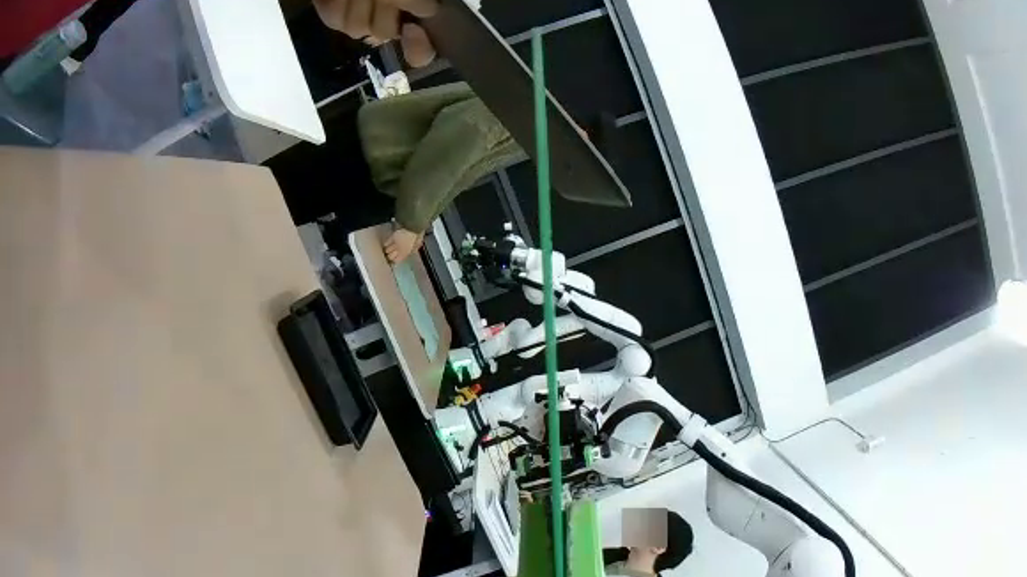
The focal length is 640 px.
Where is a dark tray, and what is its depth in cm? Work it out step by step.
Pixel: (312, 338)
Edge pixels: (295, 302), (362, 445)
Span in pixels = sqrt((362 - 295)^2 + (445 - 302)^2) = 158 px
Real span ≈ 18.8 cm
Distance = focal length * real span / span in pixels = 640 * 18.8 / 158 = 76.2 cm
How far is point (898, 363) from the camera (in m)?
5.228
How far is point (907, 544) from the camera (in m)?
3.385
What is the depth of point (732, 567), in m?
3.982
